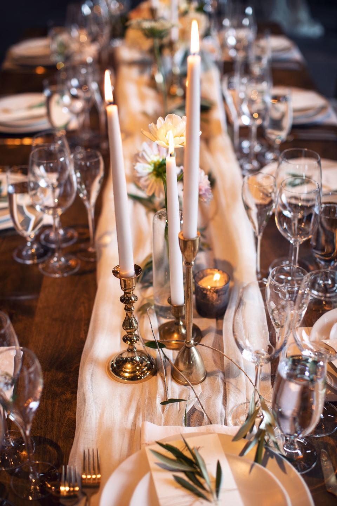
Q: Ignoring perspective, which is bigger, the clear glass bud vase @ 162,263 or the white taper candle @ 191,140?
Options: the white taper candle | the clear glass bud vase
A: the white taper candle
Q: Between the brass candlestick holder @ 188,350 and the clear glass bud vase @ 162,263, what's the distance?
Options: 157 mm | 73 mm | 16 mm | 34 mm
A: 157 mm
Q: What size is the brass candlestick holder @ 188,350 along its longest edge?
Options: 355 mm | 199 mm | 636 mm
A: 199 mm
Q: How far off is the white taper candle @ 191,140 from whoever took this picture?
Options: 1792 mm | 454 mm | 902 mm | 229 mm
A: 902 mm
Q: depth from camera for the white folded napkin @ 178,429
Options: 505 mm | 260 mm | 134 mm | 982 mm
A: 982 mm
